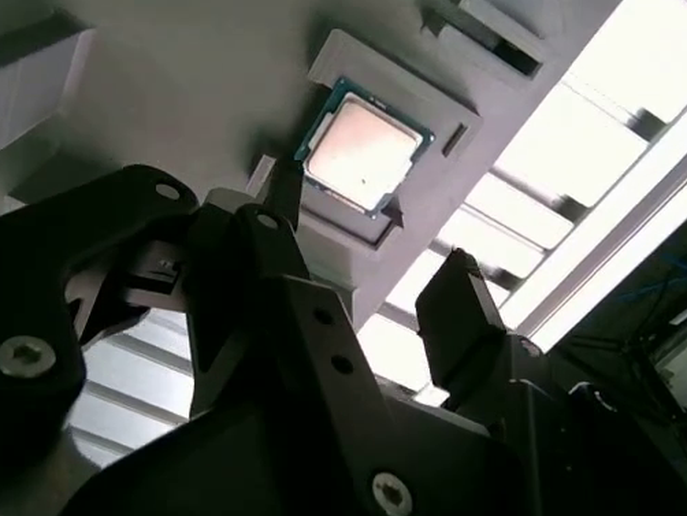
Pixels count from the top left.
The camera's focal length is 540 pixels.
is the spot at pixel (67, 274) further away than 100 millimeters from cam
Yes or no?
no
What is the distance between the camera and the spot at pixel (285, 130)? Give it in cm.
19.3 centimeters
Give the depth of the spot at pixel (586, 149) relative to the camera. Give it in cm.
20.4 centimeters
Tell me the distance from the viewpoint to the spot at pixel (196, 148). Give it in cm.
19.7 centimeters
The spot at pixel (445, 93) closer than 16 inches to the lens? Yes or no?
yes
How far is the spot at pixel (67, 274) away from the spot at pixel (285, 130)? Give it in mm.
126 millimeters
